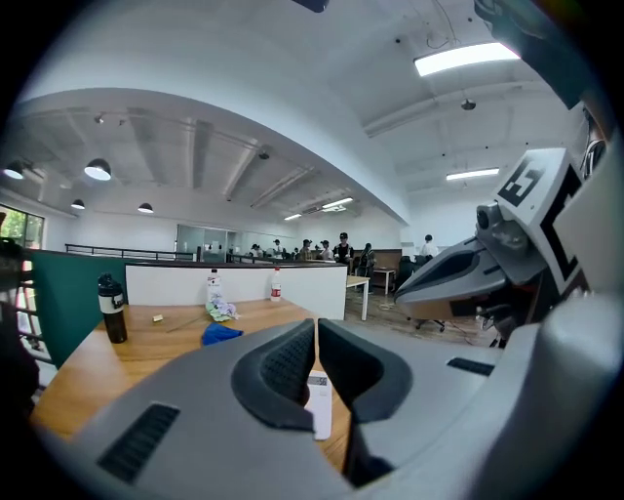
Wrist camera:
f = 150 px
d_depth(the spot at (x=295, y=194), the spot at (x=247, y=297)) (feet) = 13
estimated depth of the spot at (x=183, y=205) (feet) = 13
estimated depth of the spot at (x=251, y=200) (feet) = 17
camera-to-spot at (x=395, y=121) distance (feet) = 6
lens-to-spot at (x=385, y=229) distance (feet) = 14
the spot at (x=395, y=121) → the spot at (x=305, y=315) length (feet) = 10
